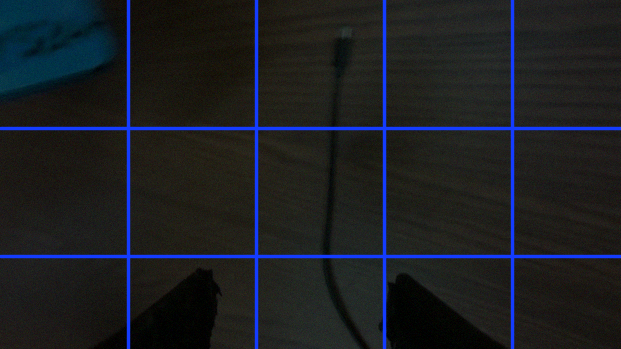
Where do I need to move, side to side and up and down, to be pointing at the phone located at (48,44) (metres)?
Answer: 0.079 m to the left and 0.067 m up.
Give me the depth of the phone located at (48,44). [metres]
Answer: 0.095 m.
